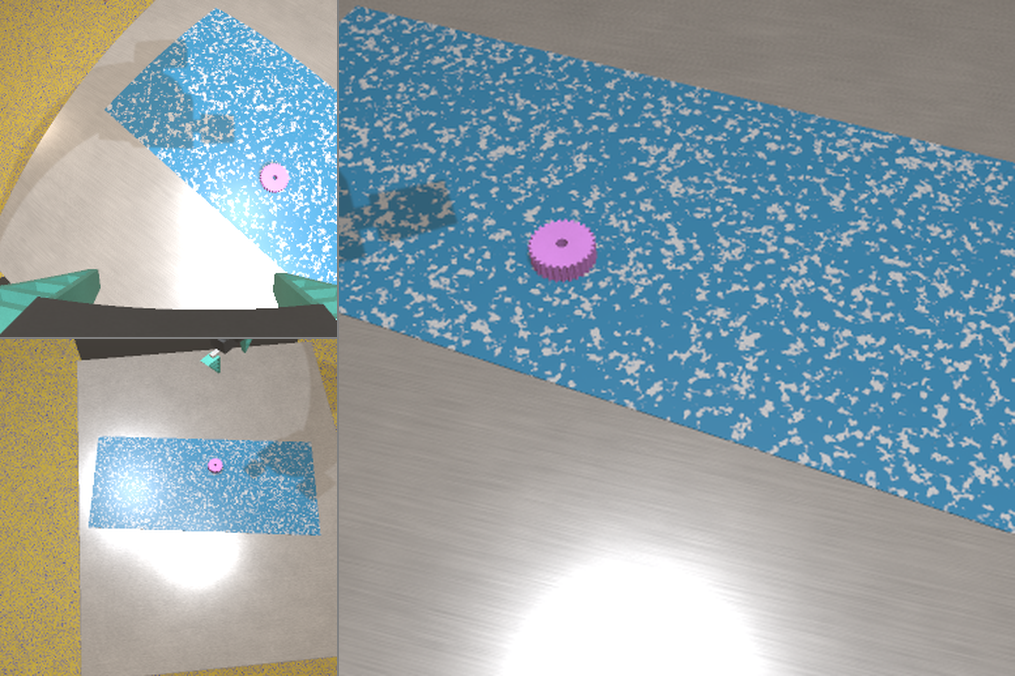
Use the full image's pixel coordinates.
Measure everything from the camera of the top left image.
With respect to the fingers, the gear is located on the right.
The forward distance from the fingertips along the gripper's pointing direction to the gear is 26.8 cm.
